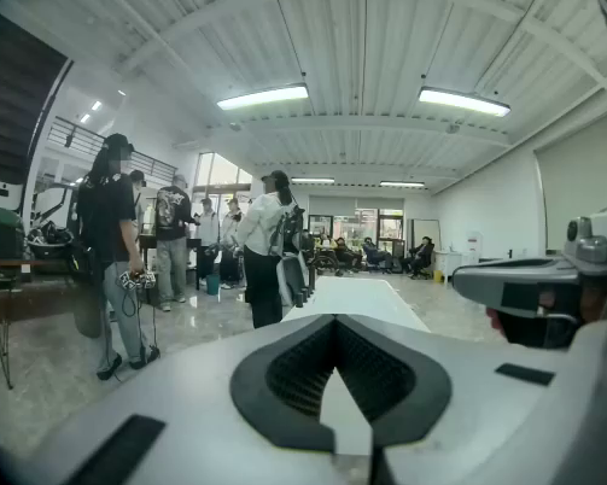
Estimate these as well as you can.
Q: the depth at the surface at x=319, y=126? Roughly is fine.
A: 2.5 metres
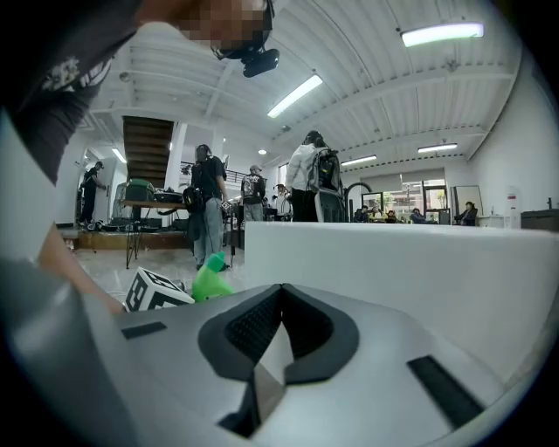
Q: the depth at the surface at x=362, y=111? Roughly is fine.
A: 2.1 metres
